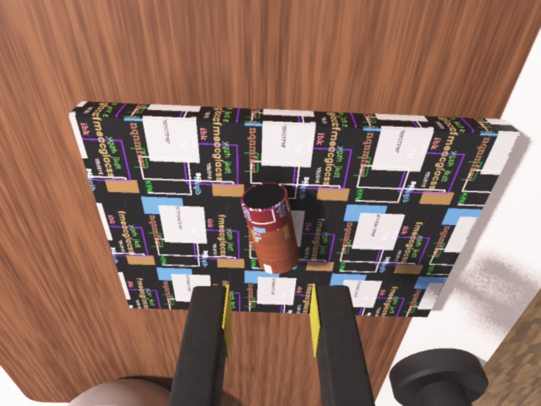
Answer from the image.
the book located at (338, 178) L/R of the jaws: Right
required lateral move for the spot at (511, 101): Right
the battery located at (271, 227) ahead of fingertips along the tool axis: 0.063m
distance from fingertips to the spot at (270, 280): 0.128m
distance, fingertips to the spot at (529, 102): 0.179m
